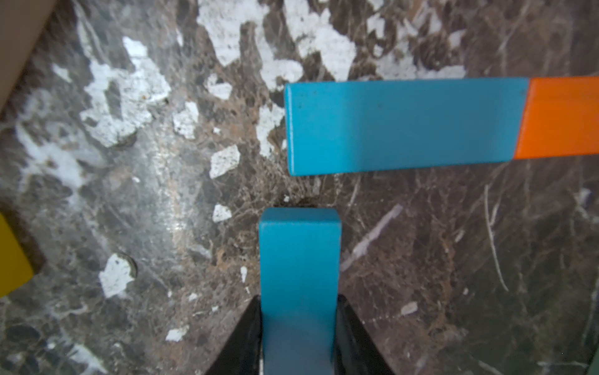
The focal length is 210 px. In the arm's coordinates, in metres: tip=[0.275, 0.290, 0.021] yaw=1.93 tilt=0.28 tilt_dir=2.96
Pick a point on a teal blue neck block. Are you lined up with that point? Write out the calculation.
Teal blue neck block: at (405, 125)
Going straight down, the gripper lands at: (298, 307)
Error right in the picture ≈ 0.036 m
Error up in the picture ≈ 0.074 m
Picture right, in the arm's axes = (cos(yaw), sin(yaw)) = (cos(1.93), sin(1.93)) = (-0.352, 0.936)
Picture up, in the arm's axes = (-sin(yaw), cos(yaw)) = (-0.936, -0.352)
Move = error right × picture right + error up × picture up = 0.036 × (-0.352, 0.936) + 0.074 × (-0.936, -0.352) = (-0.082, 0.008) m
New position = tip + move = (0.275, 0.290) + (-0.082, 0.008) = (0.193, 0.298) m
Distance to move = √((-0.082)² + 0.008²) = 0.082 m
Lined up (within 0.02 m)? 0.082 ≥ 0.02, so no
